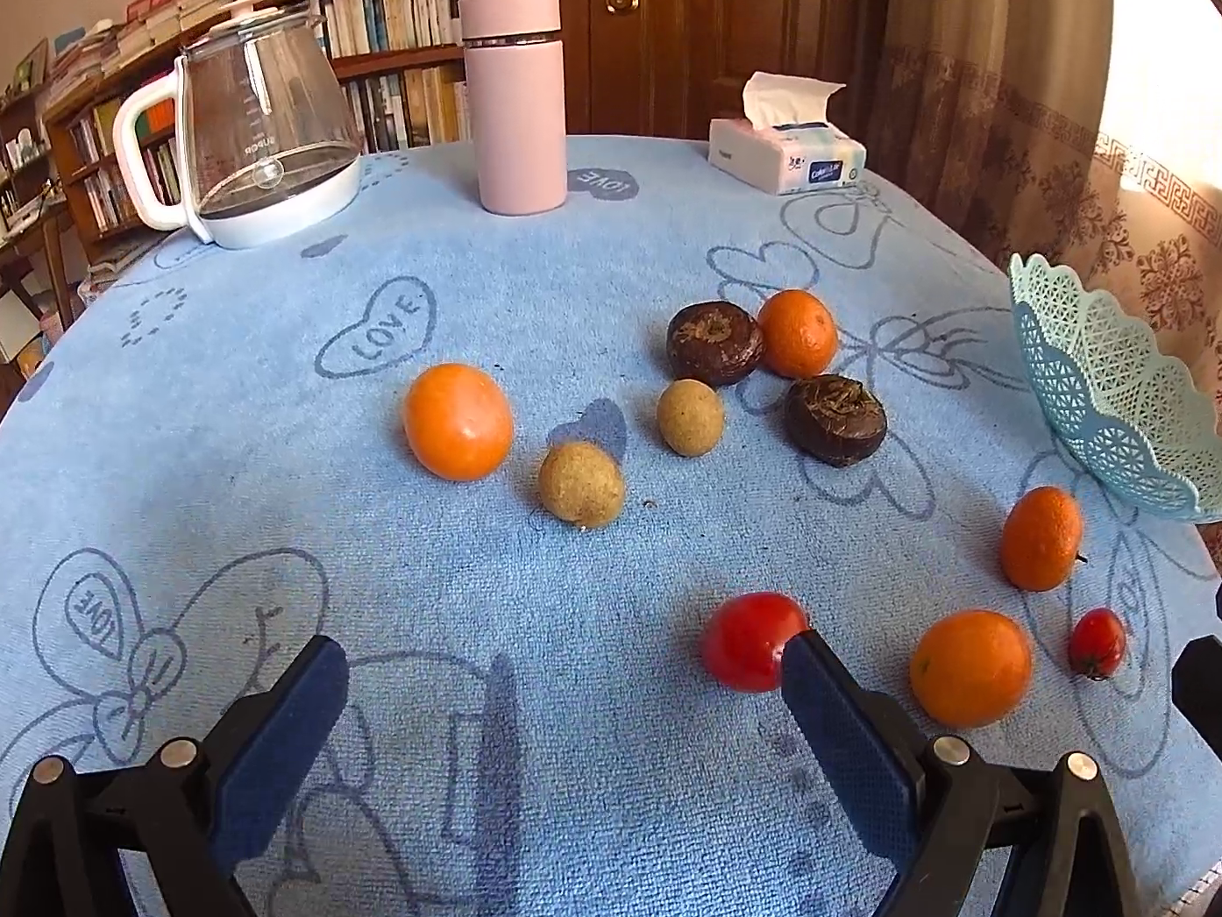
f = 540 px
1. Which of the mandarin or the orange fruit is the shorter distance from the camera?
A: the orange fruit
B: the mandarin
A
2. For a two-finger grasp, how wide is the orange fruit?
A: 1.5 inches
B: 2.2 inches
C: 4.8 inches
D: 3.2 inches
A
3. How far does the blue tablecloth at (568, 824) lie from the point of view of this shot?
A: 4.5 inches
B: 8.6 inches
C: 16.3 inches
A
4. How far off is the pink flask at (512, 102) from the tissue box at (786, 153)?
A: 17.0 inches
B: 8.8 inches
B
